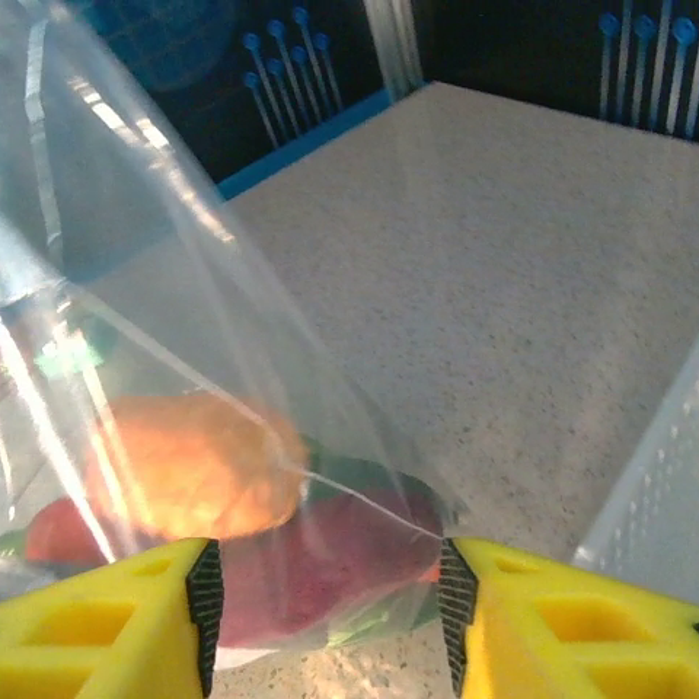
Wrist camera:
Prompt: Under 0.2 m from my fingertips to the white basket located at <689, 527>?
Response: no

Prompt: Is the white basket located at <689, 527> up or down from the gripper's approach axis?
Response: down

